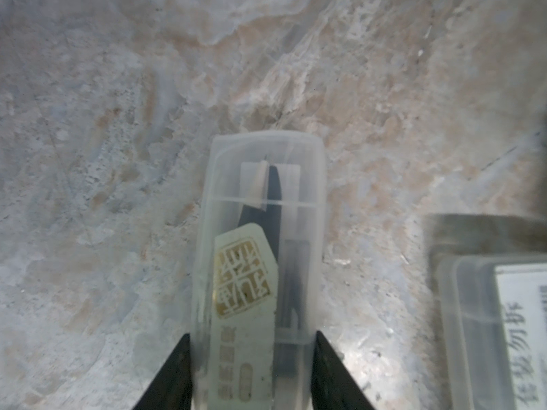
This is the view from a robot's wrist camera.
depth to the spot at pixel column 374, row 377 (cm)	10.2
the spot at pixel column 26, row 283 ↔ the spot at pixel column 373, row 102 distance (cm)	17.1
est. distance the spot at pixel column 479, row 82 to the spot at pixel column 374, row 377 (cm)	12.4
